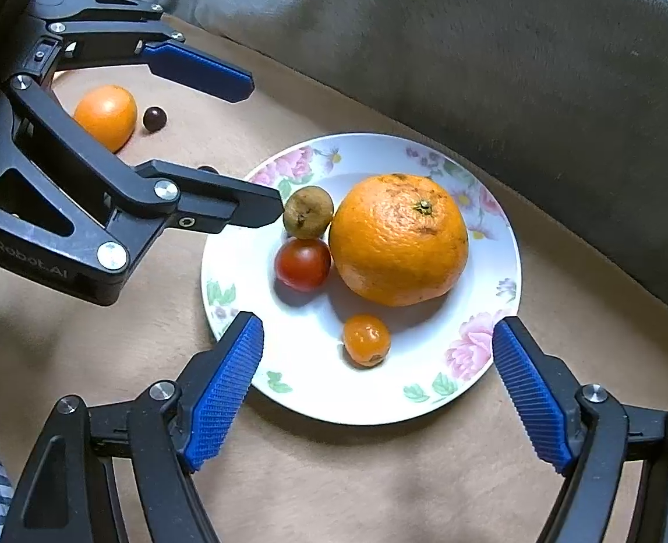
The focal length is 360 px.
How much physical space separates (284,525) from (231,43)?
42.5 centimetres

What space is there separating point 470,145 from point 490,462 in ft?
0.650

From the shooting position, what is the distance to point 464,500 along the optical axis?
15.5cm

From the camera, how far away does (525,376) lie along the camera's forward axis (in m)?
0.086

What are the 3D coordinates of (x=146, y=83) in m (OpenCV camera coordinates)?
(-0.221, -0.202, 0.327)

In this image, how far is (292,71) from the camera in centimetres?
30.4

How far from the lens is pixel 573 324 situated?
18.4cm

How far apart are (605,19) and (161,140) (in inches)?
13.29

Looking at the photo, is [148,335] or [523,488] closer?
[523,488]

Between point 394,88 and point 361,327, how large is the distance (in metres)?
0.160

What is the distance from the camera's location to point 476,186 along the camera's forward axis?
0.674 ft

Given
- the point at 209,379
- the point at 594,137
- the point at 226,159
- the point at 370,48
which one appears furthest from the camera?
the point at 226,159

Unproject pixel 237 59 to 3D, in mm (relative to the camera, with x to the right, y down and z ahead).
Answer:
(-107, -216, 318)

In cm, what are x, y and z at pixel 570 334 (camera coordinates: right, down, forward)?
(14.1, 4.3, 18.2)

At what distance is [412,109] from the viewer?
0.743 ft

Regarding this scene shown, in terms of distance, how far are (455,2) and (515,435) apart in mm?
240

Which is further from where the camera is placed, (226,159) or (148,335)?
(226,159)

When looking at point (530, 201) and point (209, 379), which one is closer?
point (209, 379)

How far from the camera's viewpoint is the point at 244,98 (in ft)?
0.522

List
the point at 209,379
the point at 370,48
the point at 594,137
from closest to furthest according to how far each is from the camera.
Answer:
the point at 209,379 < the point at 594,137 < the point at 370,48

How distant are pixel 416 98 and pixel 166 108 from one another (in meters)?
0.244

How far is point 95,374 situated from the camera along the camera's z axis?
19.5cm

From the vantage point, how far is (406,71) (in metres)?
0.201
